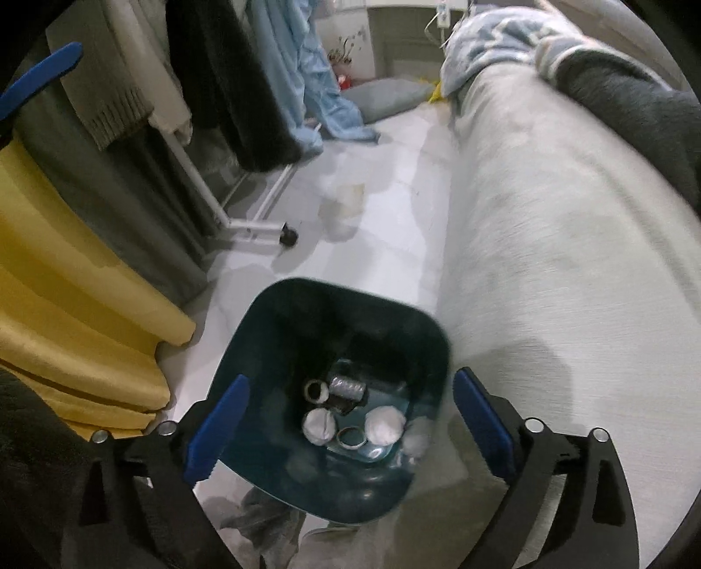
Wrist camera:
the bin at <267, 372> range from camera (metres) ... 0.342
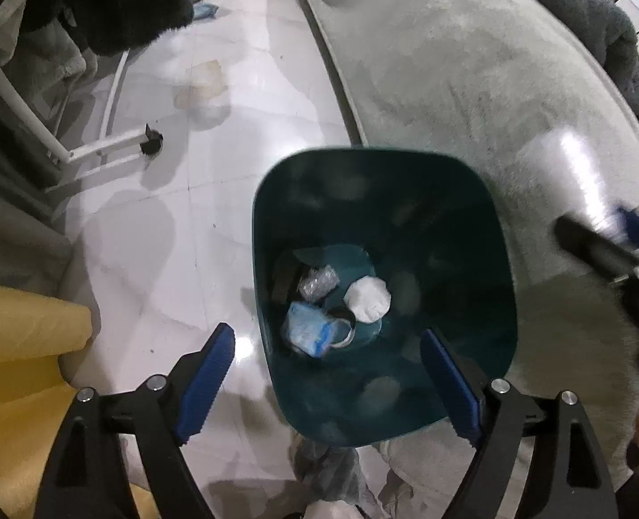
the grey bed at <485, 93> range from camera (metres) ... 0.187
